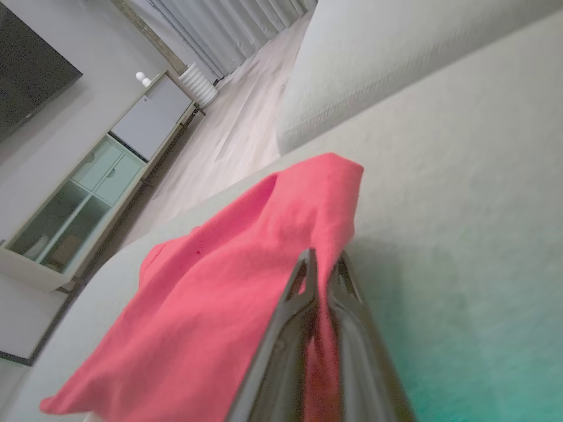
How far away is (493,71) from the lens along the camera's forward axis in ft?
0.608

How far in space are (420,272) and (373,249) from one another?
0.100 feet

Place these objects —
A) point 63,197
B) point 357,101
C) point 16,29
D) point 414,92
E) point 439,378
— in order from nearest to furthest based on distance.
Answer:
point 439,378, point 414,92, point 357,101, point 63,197, point 16,29

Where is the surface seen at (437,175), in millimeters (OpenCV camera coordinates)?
(87, -20, 153)

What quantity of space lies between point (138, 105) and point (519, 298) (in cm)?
278.9

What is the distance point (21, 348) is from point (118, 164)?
1.263m

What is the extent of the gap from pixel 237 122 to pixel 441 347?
2153 mm

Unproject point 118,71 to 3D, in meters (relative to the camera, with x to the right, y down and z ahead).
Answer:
(-1.450, -1.247, 2.842)

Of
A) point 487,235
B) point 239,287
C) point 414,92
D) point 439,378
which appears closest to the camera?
point 439,378

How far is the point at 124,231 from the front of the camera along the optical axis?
2.243m

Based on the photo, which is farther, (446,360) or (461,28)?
(461,28)

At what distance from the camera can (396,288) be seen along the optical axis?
0.127 m

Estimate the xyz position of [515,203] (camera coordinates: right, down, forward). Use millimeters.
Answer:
(103, -4, 114)

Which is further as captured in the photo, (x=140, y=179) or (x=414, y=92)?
(x=140, y=179)

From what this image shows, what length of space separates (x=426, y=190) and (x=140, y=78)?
324.8 centimetres

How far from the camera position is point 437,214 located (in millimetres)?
137

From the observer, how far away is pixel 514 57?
0.181 meters

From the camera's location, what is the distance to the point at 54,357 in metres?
0.411

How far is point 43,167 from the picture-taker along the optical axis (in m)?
2.134

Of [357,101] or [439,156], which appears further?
[357,101]

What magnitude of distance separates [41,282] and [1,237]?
354mm

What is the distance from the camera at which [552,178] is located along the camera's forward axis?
0.361 ft

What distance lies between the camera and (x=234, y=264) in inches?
6.02
